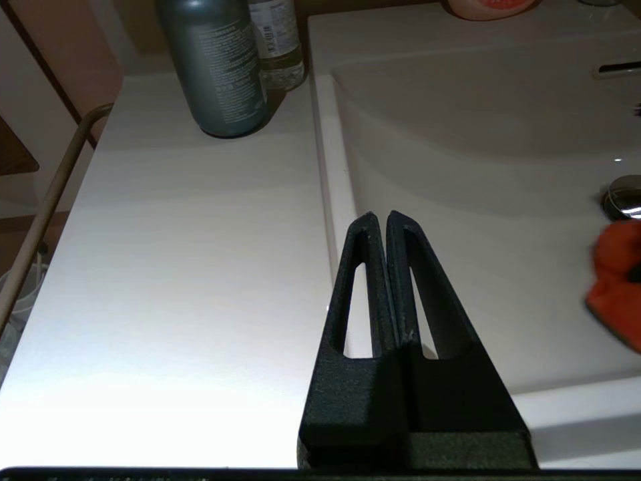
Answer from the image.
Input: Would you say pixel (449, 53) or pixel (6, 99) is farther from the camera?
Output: pixel (6, 99)
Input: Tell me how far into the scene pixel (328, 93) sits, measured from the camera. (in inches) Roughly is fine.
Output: about 15 inches
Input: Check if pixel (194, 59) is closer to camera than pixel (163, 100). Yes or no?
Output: yes
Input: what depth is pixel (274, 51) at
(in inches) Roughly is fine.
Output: about 18 inches
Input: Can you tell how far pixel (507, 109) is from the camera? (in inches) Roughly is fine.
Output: about 17 inches
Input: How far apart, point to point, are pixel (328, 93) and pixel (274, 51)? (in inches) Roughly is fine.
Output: about 4 inches
